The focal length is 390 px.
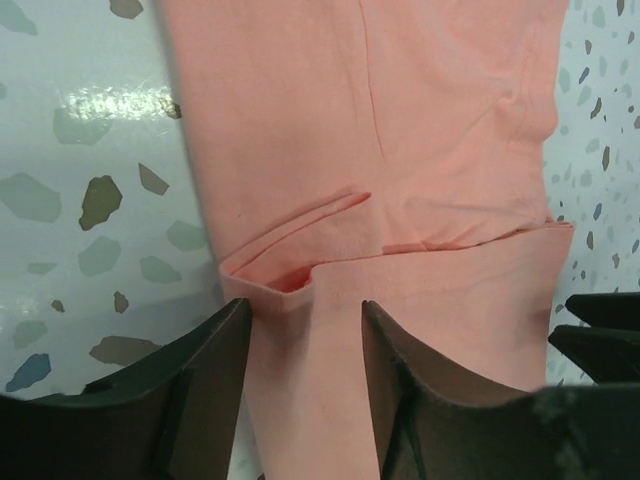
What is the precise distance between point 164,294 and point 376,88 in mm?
133

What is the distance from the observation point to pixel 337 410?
0.652ft

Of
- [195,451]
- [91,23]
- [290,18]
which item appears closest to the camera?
[195,451]

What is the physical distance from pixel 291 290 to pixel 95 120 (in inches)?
3.89

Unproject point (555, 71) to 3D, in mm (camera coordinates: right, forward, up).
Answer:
(152, 256, 114)

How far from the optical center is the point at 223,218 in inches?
6.28

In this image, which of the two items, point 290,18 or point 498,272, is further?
point 498,272

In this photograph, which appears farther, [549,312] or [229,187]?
[549,312]

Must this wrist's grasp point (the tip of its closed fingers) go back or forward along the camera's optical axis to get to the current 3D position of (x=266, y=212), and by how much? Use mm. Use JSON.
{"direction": "forward", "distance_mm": 18}

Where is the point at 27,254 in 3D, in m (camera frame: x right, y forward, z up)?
(-0.102, 0.131, -0.004)

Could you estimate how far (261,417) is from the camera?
17.6cm

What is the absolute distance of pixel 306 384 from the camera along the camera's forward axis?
186 mm

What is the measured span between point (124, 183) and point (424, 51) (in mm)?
154

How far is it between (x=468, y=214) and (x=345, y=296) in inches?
3.52

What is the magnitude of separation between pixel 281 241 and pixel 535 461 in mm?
138

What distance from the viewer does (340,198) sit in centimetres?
18.0

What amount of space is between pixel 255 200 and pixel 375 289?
0.245 ft

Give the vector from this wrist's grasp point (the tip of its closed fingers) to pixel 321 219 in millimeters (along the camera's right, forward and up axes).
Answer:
(6, 26, 35)

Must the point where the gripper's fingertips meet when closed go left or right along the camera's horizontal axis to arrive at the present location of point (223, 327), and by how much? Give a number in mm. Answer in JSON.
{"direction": "left", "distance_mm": 21}

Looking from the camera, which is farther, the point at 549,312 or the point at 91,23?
the point at 549,312

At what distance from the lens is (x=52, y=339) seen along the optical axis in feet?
0.456

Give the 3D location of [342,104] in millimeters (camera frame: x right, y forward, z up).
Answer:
(7, 175, 63)

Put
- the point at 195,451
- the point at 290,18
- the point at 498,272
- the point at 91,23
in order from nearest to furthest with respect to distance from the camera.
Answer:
the point at 195,451 < the point at 91,23 < the point at 290,18 < the point at 498,272

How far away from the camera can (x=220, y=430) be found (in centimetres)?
10.2

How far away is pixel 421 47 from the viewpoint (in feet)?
0.637

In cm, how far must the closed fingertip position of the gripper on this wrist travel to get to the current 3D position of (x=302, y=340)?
3.3

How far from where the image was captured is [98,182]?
5.44 inches
